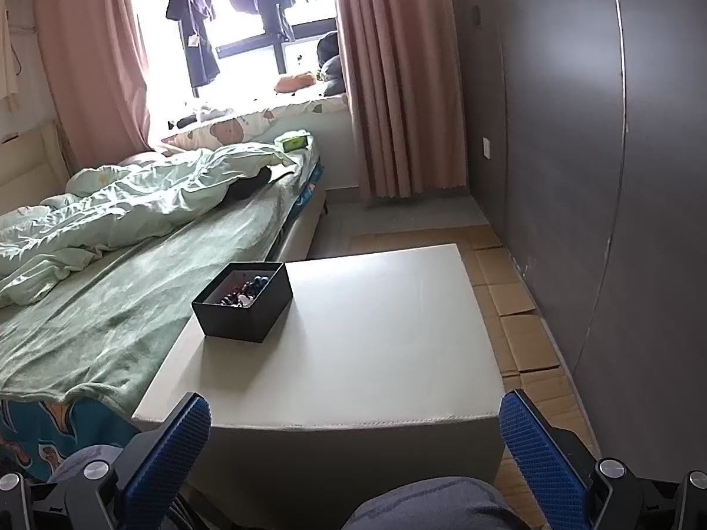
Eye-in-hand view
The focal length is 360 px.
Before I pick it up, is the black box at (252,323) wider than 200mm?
Nope

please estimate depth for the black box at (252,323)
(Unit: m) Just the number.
0.457

